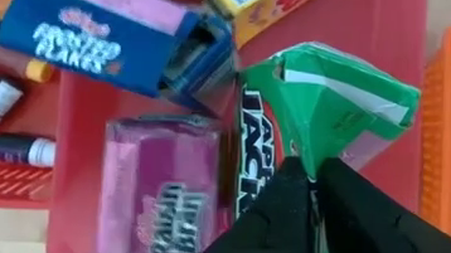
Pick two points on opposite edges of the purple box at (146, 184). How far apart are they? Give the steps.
Real size: about 4.0 cm
Edge pixels: (103, 182), (216, 188)
Size in pixels = sqrt((216 - 103)^2 + (188 - 182)^2) = 113 px
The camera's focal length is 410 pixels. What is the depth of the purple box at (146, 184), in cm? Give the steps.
Distance from the camera = focal length * real size / size in pixels = 410 * 4.0 / 113 = 14.5 cm
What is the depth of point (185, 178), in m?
0.15
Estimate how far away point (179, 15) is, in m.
0.15
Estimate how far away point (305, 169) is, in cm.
9.7
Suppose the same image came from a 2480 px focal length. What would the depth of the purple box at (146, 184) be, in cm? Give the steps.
Distance from the camera = focal length * real size / size in pixels = 2480 * 4.0 / 113 = 87.8 cm
